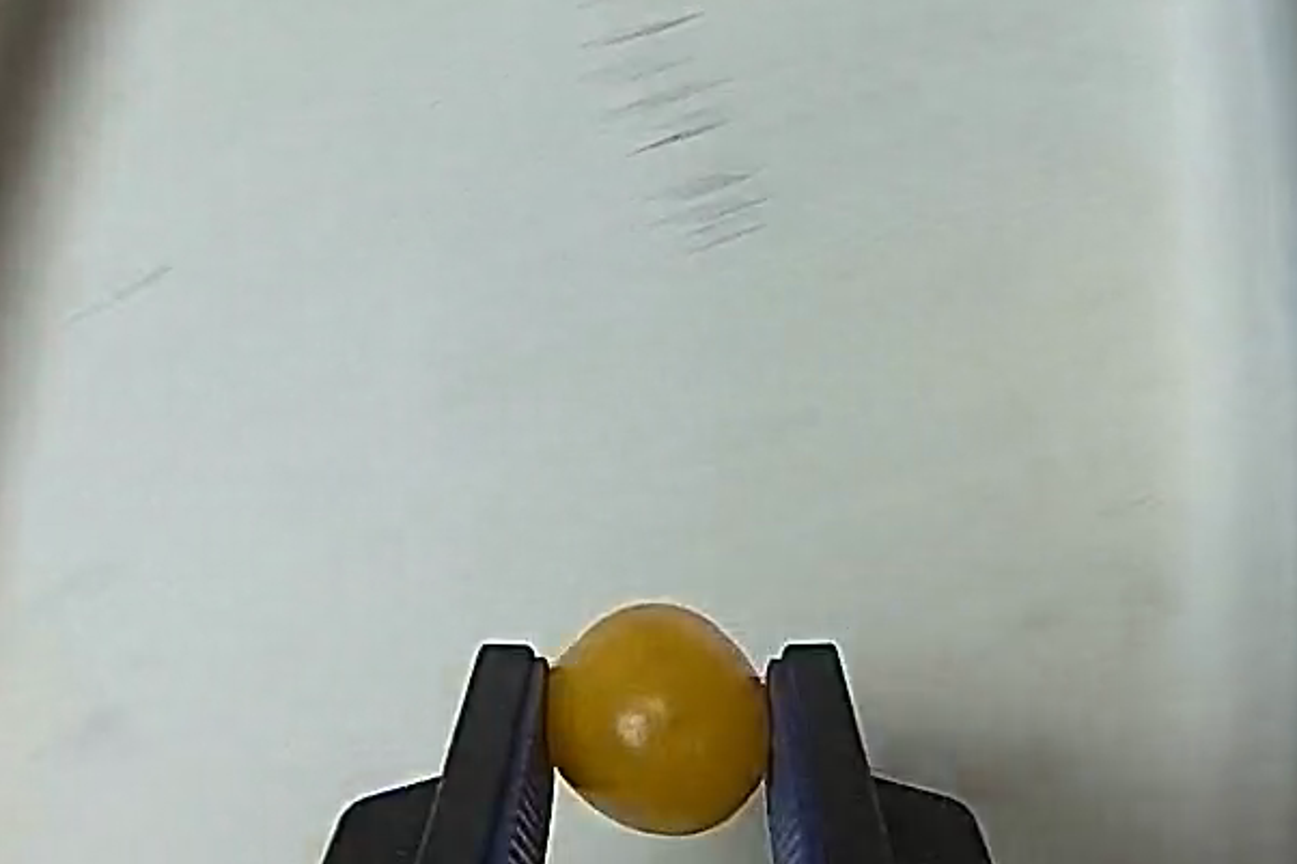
Can you tell me if the yellow cherry tomato at x=651, y=703 is too wide for a gripper that opens to 10 mm?
1) No
2) Yes
2

If the yellow cherry tomato at x=651, y=703 were slid to the tray at x=472, y=149, which way would it move in the image, down or up?
1) down
2) up
2

The tray at x=472, y=149 is the target. Does the yellow cherry tomato at x=651, y=703 need to go farther from the camera or closer to it to reach it? Pick one.
1) farther
2) closer
1

